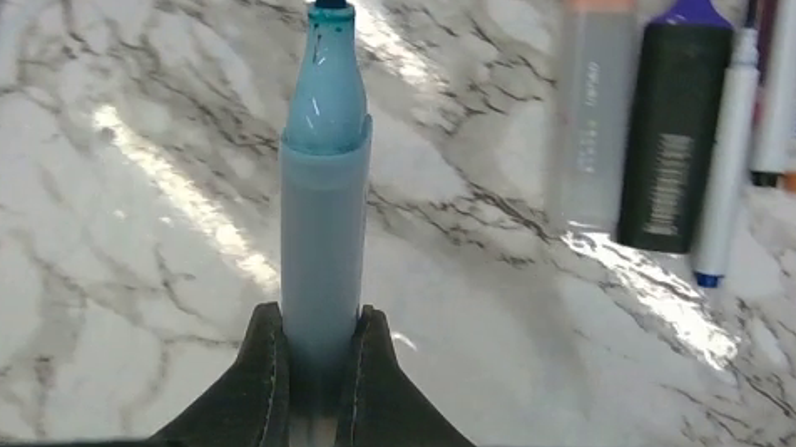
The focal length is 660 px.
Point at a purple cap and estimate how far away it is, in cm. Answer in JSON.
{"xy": [693, 9], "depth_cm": 20.8}
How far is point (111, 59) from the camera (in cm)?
26.3
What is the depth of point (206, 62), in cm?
25.5
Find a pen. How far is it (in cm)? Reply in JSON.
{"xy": [325, 146], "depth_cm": 10.1}
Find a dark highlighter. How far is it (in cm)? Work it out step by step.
Location: (686, 51)
Edges: (636, 90), (718, 106)
Size in pixels = √((718 − 636)² + (106 − 90)²) = 84 px
True size ≈ 2.5 cm
Distance = focal length × true size ÷ size in pixels = 660 × 2.5 ÷ 84 = 19.6 cm
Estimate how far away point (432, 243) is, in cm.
24.2
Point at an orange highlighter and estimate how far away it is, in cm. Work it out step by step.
Location: (601, 41)
Edges: (559, 73), (632, 80)
Size in pixels = √((632 − 559)² + (80 − 73)²) = 73 px
True size ≈ 2.3 cm
Distance = focal length × true size ÷ size in pixels = 660 × 2.3 ÷ 73 = 20.8 cm
